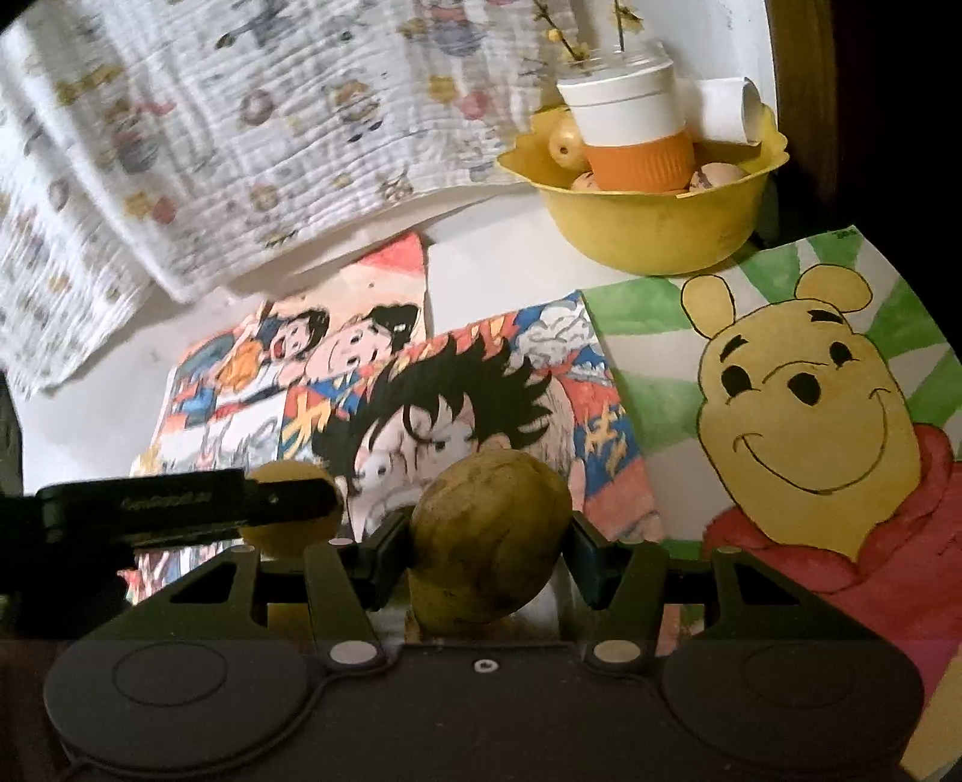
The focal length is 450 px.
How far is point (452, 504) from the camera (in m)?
0.121
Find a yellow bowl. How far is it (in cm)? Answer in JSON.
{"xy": [629, 231], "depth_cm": 25.9}
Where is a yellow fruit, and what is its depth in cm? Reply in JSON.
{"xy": [288, 539], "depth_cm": 19.3}
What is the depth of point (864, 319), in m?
0.219
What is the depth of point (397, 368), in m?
0.345
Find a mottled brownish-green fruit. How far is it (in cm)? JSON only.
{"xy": [489, 525], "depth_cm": 11.6}
